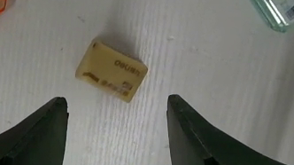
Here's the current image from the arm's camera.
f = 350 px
Quick check: width of the tan eraser at (111, 70), in cm? 2.1 cm
How long is the tan eraser at (111, 70) physically, in cm? 3.4 cm
